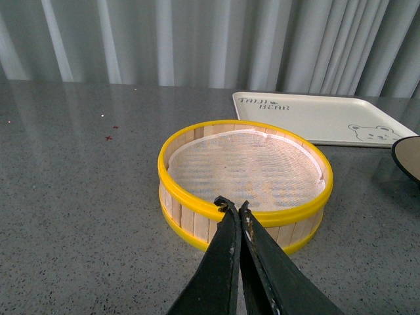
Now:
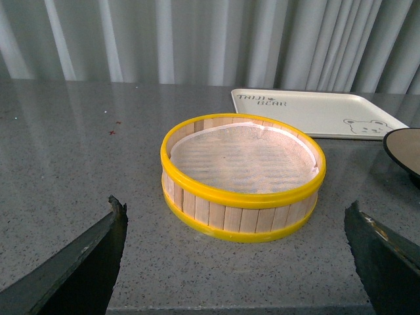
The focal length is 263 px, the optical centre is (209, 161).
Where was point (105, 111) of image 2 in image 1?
[102, 115]
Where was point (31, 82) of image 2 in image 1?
[26, 83]
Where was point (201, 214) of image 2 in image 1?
[200, 231]
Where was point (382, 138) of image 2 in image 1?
[389, 146]
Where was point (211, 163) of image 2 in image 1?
[211, 173]
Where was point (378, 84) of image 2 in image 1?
[383, 87]
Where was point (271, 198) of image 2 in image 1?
[275, 216]
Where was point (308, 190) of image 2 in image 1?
[314, 207]
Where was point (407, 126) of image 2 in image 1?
[415, 133]
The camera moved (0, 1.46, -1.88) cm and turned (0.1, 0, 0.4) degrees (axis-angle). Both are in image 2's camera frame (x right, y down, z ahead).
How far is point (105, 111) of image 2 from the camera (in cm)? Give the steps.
Match in image 1: (102, 115)
Lens distortion: small
Corrected for the turn = (102, 115) rotated by (-0.1, 0, -0.4) degrees = (102, 116)
Parallax in y = 116 − 111 = 5 px, too small to triangulate
Estimated depth ≈ 60.0 cm
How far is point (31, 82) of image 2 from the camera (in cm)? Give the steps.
Match in image 1: (26, 83)
Lens distortion: small
Corrected for the turn = (26, 83) rotated by (-0.1, 0, -0.4) degrees = (26, 85)
Parallax in x = 26 − 31 = -5 px, too small to triangulate
Estimated depth ≈ 76.4 cm
